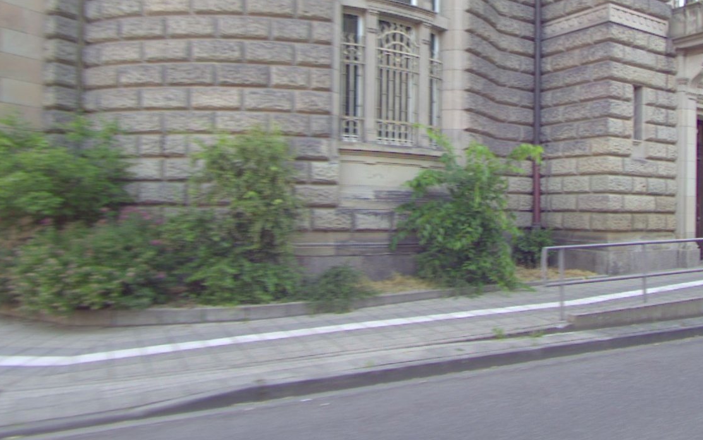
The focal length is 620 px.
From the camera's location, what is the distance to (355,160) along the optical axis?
1001 centimetres

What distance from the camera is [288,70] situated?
30.7ft

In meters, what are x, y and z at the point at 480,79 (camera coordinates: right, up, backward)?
(2.42, 2.51, -11.37)

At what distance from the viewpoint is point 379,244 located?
985 centimetres

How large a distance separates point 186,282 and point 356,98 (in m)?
3.94

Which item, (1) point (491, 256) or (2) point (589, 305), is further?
(1) point (491, 256)

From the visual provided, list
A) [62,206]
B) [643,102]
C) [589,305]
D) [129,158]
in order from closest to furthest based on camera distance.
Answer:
1. [589,305]
2. [62,206]
3. [129,158]
4. [643,102]

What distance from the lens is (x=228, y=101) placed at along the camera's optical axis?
9.34 metres

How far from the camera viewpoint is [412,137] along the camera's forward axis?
10674 mm

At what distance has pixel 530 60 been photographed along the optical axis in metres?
12.6

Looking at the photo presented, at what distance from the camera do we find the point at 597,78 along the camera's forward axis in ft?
37.1

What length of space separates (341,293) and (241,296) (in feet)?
4.21

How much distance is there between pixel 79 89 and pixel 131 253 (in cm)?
356

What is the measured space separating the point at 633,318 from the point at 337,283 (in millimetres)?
3839

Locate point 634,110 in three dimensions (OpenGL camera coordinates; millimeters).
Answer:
(5646, 2084, -11909)

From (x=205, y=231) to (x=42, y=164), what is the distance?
7.36 feet

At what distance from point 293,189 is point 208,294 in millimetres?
2159

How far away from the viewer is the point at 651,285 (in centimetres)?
957

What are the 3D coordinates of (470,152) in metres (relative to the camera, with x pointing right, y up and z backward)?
(2.15, 1.17, -11.01)

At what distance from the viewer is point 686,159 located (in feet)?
40.5

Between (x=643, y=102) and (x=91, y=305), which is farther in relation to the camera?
(x=643, y=102)

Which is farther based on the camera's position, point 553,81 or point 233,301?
point 553,81

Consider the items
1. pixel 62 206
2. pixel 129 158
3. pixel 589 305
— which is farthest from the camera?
pixel 129 158
